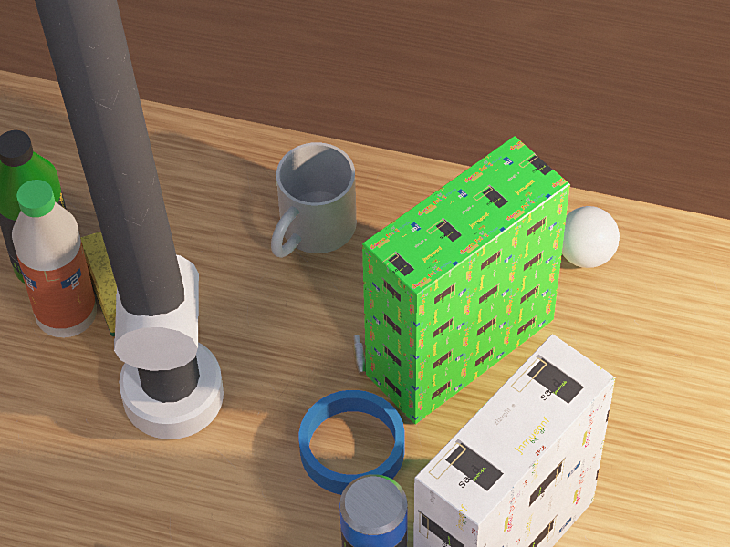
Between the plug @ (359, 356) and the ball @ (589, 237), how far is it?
Around 0.23m.

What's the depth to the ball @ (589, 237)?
Around 1.75m.

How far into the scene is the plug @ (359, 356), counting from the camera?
Around 1.74m.

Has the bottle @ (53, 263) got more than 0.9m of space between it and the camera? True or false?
True.

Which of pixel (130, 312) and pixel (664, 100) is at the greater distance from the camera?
Pixel (664, 100).

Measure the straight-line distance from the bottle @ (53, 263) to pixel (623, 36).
Around 1.41m.

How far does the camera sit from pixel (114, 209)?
Around 1.45m.

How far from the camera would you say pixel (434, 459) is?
Around 1.45m.

